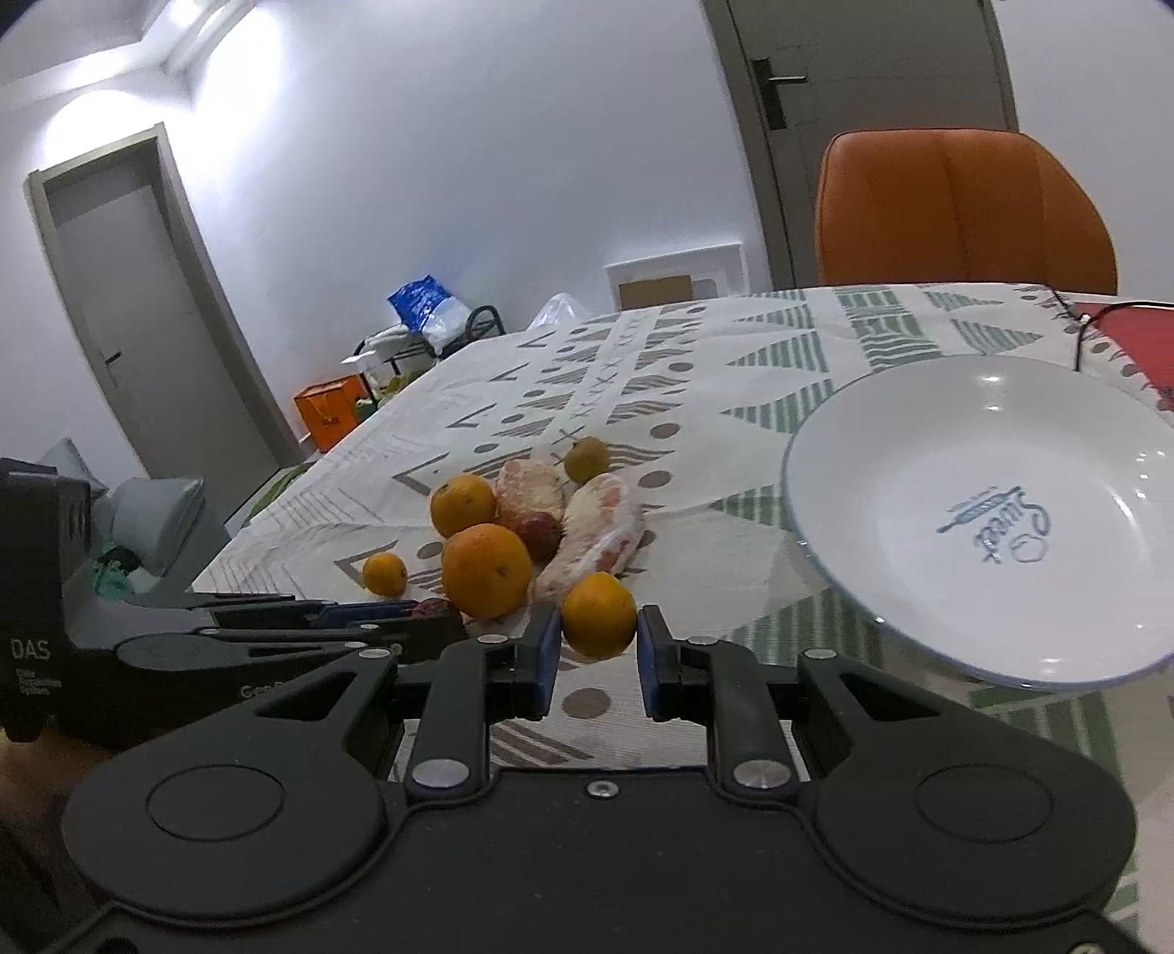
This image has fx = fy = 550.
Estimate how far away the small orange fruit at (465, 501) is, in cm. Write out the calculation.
True size ≈ 3.9 cm
Edges: (430, 514), (493, 491)
Apparent size = sqrt((493 - 430)^2 + (514 - 491)^2) = 67 px
Depth = focal length * true size / apparent size = 550 * 3.9 / 67 = 32.0 cm
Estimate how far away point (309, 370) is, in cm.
247.3
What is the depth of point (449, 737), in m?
0.06
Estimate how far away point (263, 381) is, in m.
2.42
